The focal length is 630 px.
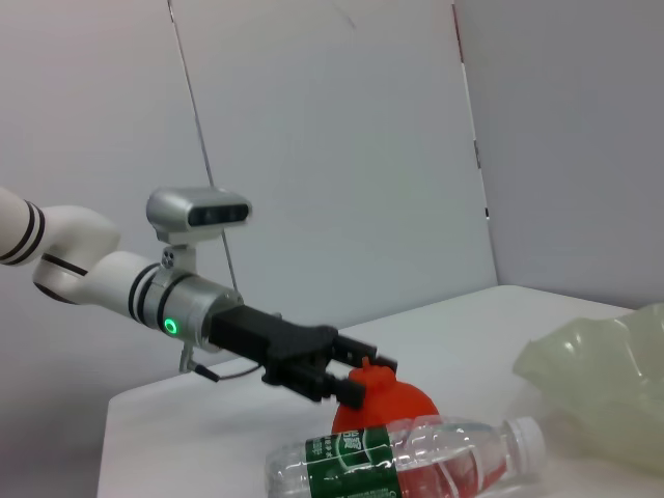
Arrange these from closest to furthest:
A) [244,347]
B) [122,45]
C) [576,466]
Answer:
[576,466]
[244,347]
[122,45]

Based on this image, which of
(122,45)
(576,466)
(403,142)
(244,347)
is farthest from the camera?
(403,142)

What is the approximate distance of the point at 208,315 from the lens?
1.718 feet

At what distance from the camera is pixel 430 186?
938mm

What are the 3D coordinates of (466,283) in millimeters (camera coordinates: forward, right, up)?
(976, 198, -52)

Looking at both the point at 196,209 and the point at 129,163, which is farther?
the point at 129,163

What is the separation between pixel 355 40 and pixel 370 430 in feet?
2.04

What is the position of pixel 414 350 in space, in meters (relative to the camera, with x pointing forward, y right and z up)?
(0.748, 0.090, -0.119)

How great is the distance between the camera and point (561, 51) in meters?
0.76

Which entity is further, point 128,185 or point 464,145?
point 464,145

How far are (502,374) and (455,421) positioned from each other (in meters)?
0.22

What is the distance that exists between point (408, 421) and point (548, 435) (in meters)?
0.13

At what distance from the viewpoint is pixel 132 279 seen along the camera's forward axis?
555 millimetres

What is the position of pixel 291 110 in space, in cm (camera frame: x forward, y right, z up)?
(86.2, -6.6, 19.2)

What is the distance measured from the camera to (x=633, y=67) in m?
0.68

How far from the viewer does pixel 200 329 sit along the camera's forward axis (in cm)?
52.2

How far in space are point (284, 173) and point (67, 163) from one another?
27.5 cm

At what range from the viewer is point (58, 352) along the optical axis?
0.81m

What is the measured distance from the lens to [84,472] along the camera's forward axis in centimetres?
82.9

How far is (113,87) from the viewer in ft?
2.61

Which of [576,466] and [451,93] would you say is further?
[451,93]

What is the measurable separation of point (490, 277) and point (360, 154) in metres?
0.29

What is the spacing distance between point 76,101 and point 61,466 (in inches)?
18.36
